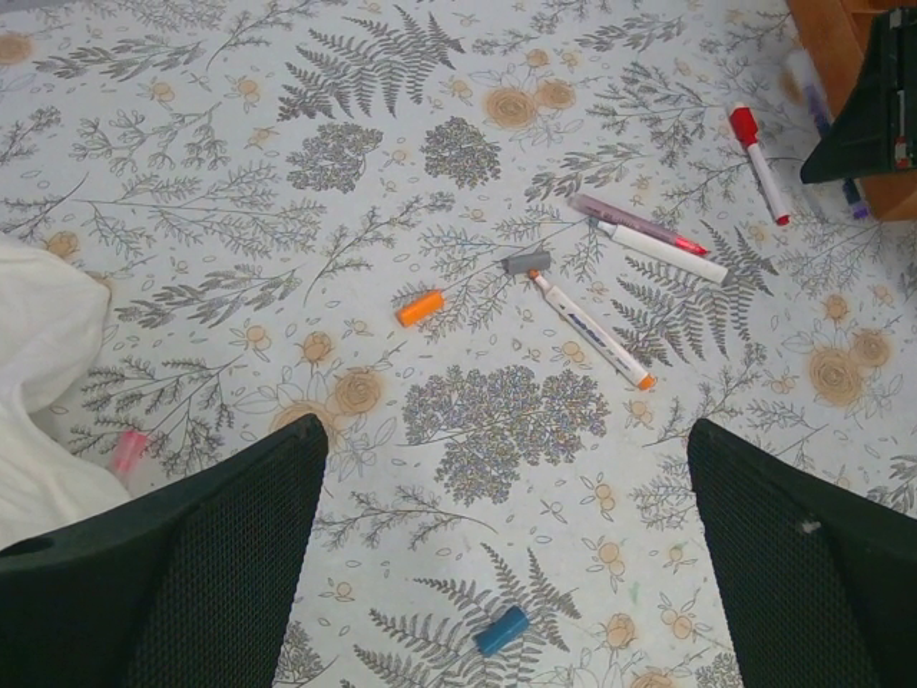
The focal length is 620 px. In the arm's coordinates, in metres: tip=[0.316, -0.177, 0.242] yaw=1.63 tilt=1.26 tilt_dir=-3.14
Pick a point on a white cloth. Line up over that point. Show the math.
White cloth: at (7, 311)
Where the gripper would land: (450, 526)
Gap right in the picture ≈ -0.264 m
Gap up in the picture ≈ 0.114 m
Picture right, in the arm's axes = (cos(yaw), sin(yaw)) = (cos(1.63), sin(1.63)) = (-0.059, 0.998)
Picture up, in the arm's axes = (-sin(yaw), cos(yaw)) = (-0.998, -0.059)
Move = gap right × picture right + gap up × picture up = -0.264 × (-0.059, 0.998) + 0.114 × (-0.998, -0.059) = (-0.098, -0.270) m
New position = tip + move = (0.316, -0.177) + (-0.098, -0.270) = (0.218, -0.447) m
Distance to move = √((-0.098)² + (-0.270)²) = 0.287 m
Already lined up (within 0.02 m)? 0.287 ≥ 0.02, so no
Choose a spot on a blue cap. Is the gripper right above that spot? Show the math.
Blue cap: at (509, 627)
Where the gripper would land: (450, 526)
Gap right in the picture ≈ 0.035 m
Gap up in the picture ≈ -0.054 m
Picture right, in the arm's axes = (cos(yaw), sin(yaw)) = (cos(1.63), sin(1.63)) = (-0.059, 0.998)
Picture up, in the arm's axes = (-sin(yaw), cos(yaw)) = (-0.998, -0.059)
Move = gap right × picture right + gap up × picture up = 0.035 × (-0.059, 0.998) + (-0.054) × (-0.998, -0.059) = (0.052, 0.038) m
New position = tip + move = (0.316, -0.177) + (0.052, 0.038) = (0.368, -0.139) m
Distance to move = √(0.052² + 0.038²) = 0.064 m
Lined up (within 0.02 m)? 0.064 ≥ 0.02, so no
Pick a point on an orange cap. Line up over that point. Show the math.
Orange cap: at (429, 301)
Where the gripper would land: (450, 526)
Gap right in the picture ≈ -0.020 m
Gap up in the picture ≈ 0.139 m
Picture right, in the arm's axes = (cos(yaw), sin(yaw)) = (cos(1.63), sin(1.63)) = (-0.059, 0.998)
Picture up, in the arm's axes = (-sin(yaw), cos(yaw)) = (-0.998, -0.059)
Move = gap right × picture right + gap up × picture up = -0.020 × (-0.059, 0.998) + 0.139 × (-0.998, -0.059) = (-0.138, -0.028) m
New position = tip + move = (0.316, -0.177) + (-0.138, -0.028) = (0.178, -0.205) m
Distance to move = √((-0.138)² + (-0.028)²) = 0.141 m
Already lined up (within 0.02 m)? 0.141 ≥ 0.02, so no
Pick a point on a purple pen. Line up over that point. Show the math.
Purple pen: at (585, 204)
Where the gripper would land: (450, 526)
Gap right in the picture ≈ 0.088 m
Gap up in the picture ≈ 0.226 m
Picture right, in the arm's axes = (cos(yaw), sin(yaw)) = (cos(1.63), sin(1.63)) = (-0.059, 0.998)
Picture up, in the arm's axes = (-sin(yaw), cos(yaw)) = (-0.998, -0.059)
Move = gap right × picture right + gap up × picture up = 0.088 × (-0.059, 0.998) + 0.226 × (-0.998, -0.059) = (-0.231, 0.074) m
New position = tip + move = (0.316, -0.177) + (-0.231, 0.074) = (0.085, -0.103) m
Distance to move = √((-0.231)² + 0.074²) = 0.243 m
Already lined up (within 0.02 m)? 0.243 ≥ 0.02, so no
